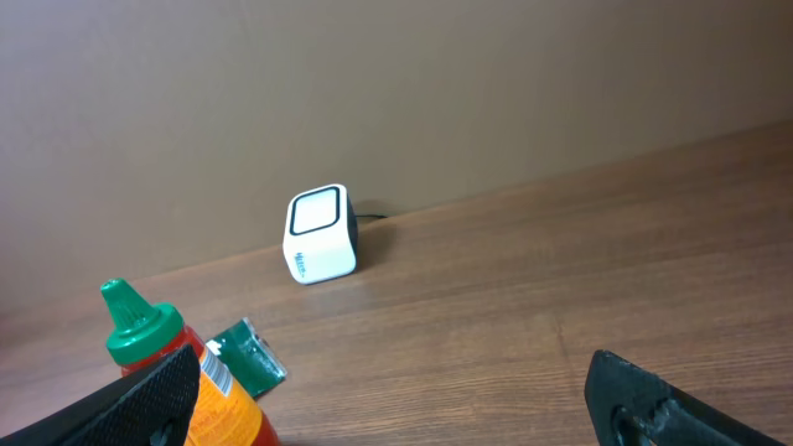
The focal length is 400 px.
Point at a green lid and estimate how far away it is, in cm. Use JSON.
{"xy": [150, 323], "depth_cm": 21.6}
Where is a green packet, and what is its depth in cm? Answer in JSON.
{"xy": [240, 348], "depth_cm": 43.5}
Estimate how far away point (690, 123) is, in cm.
54.1
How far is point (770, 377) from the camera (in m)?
0.248
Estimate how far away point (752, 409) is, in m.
0.236
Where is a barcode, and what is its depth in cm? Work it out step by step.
Pixel: (213, 367)
Edges: (204, 357), (231, 387)
Apparent size = √((231 - 204)² + (387 - 357)²) = 40 px
Real size ≈ 2.5 cm
Depth = focal length · real size / apparent size = 400 · 2.5 / 40 = 25.0 cm
